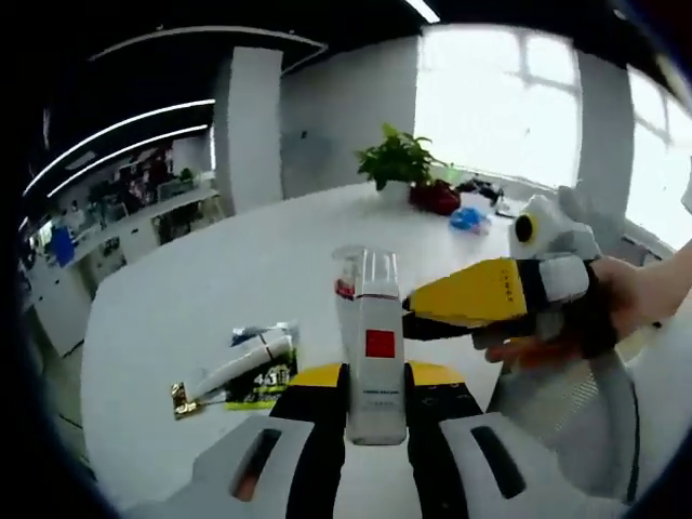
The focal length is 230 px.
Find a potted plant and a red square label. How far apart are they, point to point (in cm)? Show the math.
Potted plant: pixel (397, 164), depth ≈ 86.2 cm
Red square label: pixel (378, 340), depth ≈ 11.2 cm
Offset in the image plane ≈ 46.3 cm
Depth offset = 86.2 - 11.2 = 75.0 cm
Total distance = √(offset in the image plane² + depth offset²) = √(46.3² + 75.0²) = 88.1 cm
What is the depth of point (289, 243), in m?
0.666
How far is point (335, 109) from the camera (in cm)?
238.6
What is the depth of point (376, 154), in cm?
94.1
